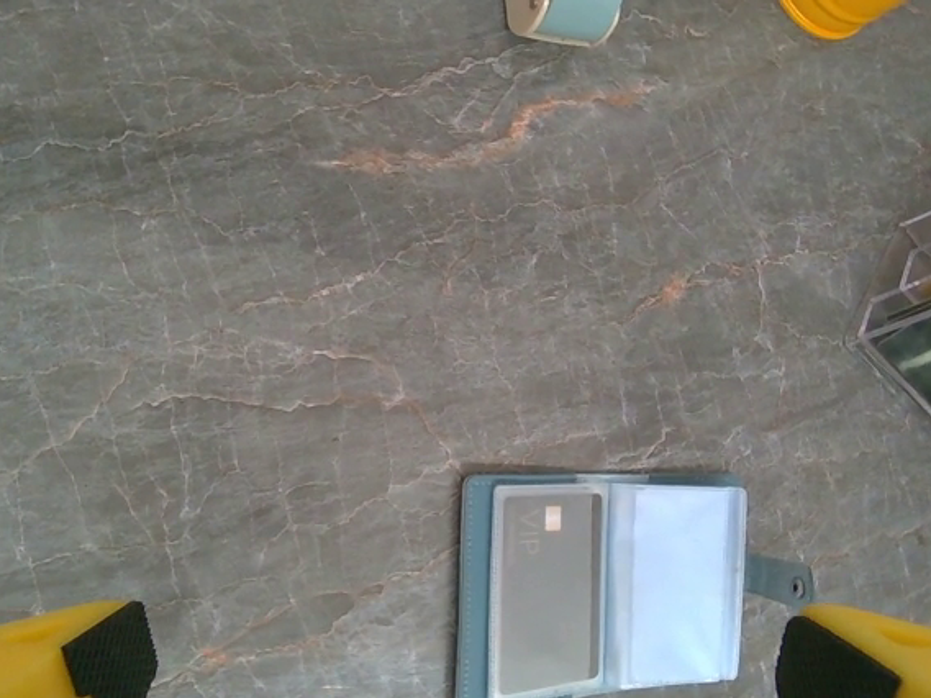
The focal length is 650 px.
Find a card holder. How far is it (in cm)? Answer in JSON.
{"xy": [684, 584], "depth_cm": 31.4}
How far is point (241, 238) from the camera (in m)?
0.254
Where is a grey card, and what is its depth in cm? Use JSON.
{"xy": [549, 584], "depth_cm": 28.8}
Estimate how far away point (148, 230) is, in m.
0.241
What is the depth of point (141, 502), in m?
0.238
